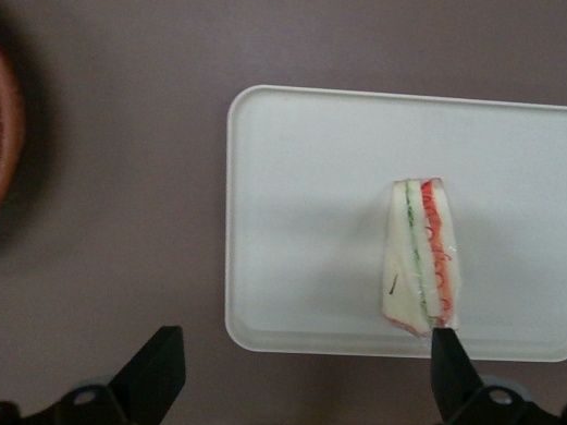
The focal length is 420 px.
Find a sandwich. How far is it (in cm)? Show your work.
Pixel: (422, 257)
Edge pixels: (418, 334), (426, 180)
Apparent size = √((426 − 418)² + (334 − 180)²) = 154 px
Physical size ≈ 14.5 cm
Distance = focal length × physical size ÷ apparent size = 420 × 14.5 ÷ 154 = 39.5 cm
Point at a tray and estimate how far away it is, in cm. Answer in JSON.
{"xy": [307, 204], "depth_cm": 41.7}
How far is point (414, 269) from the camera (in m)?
0.374
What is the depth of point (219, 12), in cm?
38.5
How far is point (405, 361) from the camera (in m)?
0.454
